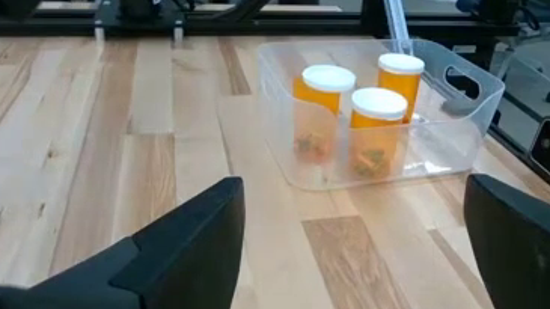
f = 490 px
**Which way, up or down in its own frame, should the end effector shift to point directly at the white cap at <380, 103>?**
down

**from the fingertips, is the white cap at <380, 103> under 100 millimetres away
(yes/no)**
No

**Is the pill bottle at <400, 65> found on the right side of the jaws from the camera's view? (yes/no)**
Yes

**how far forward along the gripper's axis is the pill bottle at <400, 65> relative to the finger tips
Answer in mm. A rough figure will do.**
323

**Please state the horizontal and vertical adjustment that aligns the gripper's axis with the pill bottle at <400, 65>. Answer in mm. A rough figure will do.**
right by 63 and down by 52

